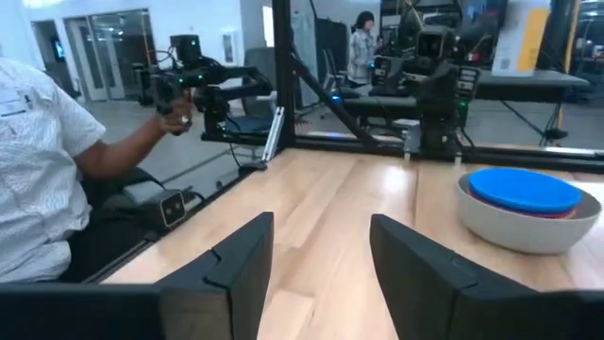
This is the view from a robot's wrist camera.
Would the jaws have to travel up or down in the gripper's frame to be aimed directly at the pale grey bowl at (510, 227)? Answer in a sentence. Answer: In the tool frame, pointing straight at the pale grey bowl at (510, 227) requires the gripper to move down.
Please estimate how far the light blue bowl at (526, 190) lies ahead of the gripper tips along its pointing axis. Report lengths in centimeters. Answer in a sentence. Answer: In the gripper's forward direction, the gap from the tips to the light blue bowl at (526, 190) measures 27.1 centimeters.
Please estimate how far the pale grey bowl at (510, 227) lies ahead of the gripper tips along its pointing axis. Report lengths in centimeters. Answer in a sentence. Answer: In the gripper's forward direction, the gap from the tips to the pale grey bowl at (510, 227) measures 23.4 centimeters.
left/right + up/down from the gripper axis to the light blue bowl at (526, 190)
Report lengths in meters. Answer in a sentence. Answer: The in-plane displacement from the gripper axis to the light blue bowl at (526, 190) amounts to 0.287 meters right and 0.108 meters down.
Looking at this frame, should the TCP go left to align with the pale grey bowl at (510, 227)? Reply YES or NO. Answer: NO
